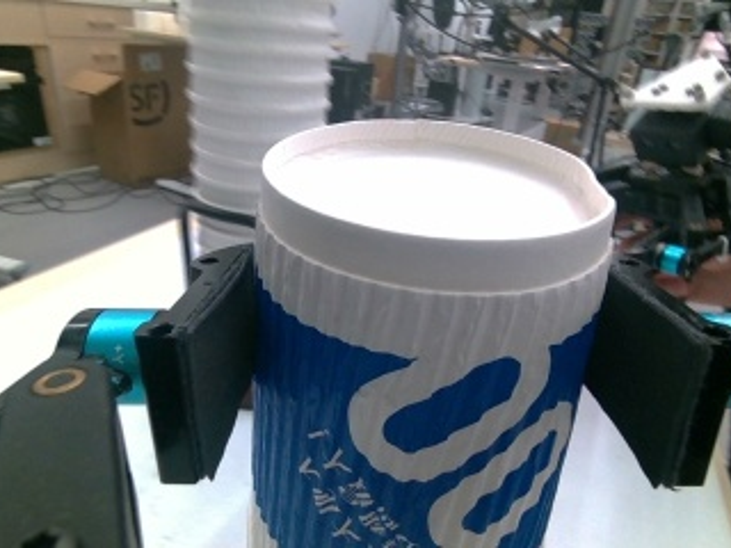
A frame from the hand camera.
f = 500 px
Question: Which of the cup @ (432, 343) and the point at (695, 122) is the camera farther from?
Answer: The point at (695, 122)

Question: i need the depth for the point at (37, 284)
In cm, please. Say it as you would aloud.
Answer: Forty-three centimetres

Question: Between the point at (37, 405) and the cup @ (432, 343), how far is it, in cm? Say it as you would aloud.
Answer: Five centimetres

Question: From the camera's point of view, is the point at (218, 428) or the point at (92, 277) farther away?
Answer: The point at (92, 277)

Question: Give me the depth of the point at (37, 405). In cm, please. Say it as you would aloud.
Answer: Six centimetres

Question: Less than 4 centimetres between the lens and the point at (467, 348)? (yes/no)
Answer: No

